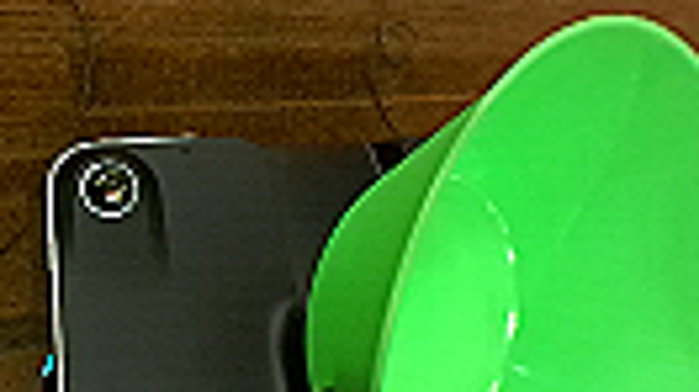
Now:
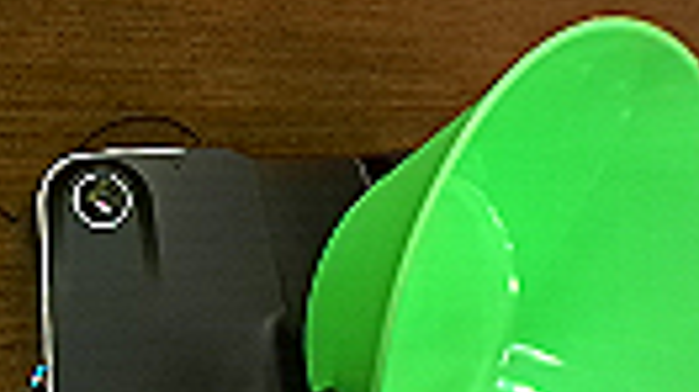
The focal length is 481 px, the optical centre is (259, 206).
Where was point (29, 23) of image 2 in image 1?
out of view
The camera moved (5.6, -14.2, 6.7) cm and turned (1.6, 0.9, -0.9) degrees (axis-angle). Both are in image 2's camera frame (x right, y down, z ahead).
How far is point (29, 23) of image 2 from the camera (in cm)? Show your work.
In image 1: out of view, so can't triangulate
Depth ≈ 72.8 cm
